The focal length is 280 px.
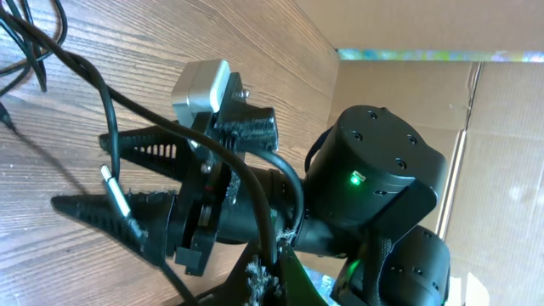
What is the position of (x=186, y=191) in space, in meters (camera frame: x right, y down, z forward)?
(-0.053, 0.024, 0.171)

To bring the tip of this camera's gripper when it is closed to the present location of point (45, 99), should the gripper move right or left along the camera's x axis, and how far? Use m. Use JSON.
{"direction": "left", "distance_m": 0.269}

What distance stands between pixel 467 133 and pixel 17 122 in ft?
3.379

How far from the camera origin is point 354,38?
89.3cm

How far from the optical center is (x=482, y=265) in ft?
2.618

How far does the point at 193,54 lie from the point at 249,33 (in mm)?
171

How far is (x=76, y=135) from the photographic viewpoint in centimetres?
35.8

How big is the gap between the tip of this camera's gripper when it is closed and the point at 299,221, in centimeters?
9.9

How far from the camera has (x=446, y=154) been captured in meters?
0.864

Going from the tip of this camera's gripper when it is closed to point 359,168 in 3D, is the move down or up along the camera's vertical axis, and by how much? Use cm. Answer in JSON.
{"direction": "up", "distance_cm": 2.6}

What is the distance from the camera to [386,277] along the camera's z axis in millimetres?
185

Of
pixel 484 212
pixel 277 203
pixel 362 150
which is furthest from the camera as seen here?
pixel 484 212

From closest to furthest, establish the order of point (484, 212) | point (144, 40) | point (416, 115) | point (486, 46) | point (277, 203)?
1. point (277, 203)
2. point (144, 40)
3. point (486, 46)
4. point (484, 212)
5. point (416, 115)

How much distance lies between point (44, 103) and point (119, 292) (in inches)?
12.52

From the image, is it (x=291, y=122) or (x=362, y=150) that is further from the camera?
(x=291, y=122)

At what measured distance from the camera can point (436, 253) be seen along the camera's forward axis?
0.202m

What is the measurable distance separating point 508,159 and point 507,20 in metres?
0.385

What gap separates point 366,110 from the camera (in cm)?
17.2

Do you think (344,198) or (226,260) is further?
(226,260)

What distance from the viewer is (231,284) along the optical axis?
62 mm

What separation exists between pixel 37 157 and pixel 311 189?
13.42 inches

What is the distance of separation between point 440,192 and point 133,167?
16.68 inches

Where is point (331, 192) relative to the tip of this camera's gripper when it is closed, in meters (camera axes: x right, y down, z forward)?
(0.037, -0.010, 0.072)

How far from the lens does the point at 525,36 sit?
0.663 meters

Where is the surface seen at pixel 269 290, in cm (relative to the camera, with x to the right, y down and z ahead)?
(-0.1, 3.7, 7.4)

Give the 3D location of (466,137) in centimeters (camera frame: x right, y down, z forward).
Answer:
(59.3, -5.0, 83.9)

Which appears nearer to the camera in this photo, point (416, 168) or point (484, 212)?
point (416, 168)
